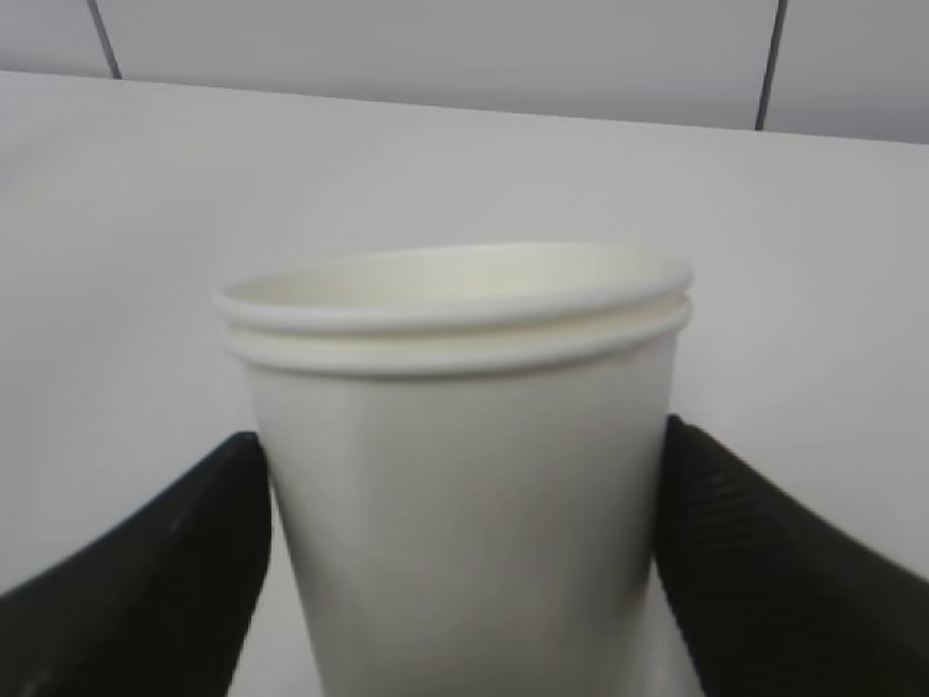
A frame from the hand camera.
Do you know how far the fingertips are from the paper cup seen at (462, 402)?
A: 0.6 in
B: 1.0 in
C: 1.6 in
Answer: C
